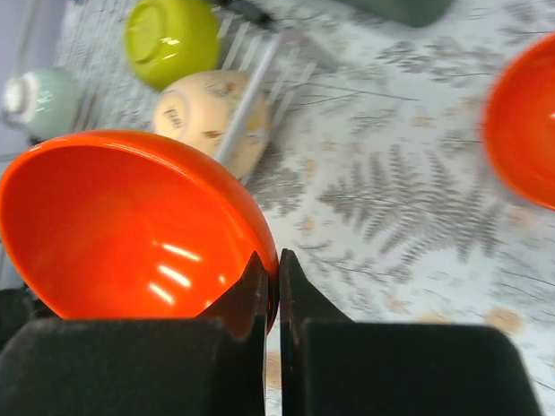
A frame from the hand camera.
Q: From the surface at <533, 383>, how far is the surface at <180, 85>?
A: 36.3 cm
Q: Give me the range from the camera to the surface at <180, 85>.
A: 30.2 cm
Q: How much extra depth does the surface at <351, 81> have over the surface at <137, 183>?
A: 17.7 cm
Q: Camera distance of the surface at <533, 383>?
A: 25.6 cm
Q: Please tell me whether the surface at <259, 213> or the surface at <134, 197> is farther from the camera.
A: the surface at <134, 197>
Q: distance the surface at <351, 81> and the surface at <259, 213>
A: 25.2 cm
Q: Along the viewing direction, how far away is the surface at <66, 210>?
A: 14.9 cm
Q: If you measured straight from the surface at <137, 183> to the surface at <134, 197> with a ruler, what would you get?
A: 1.0 cm
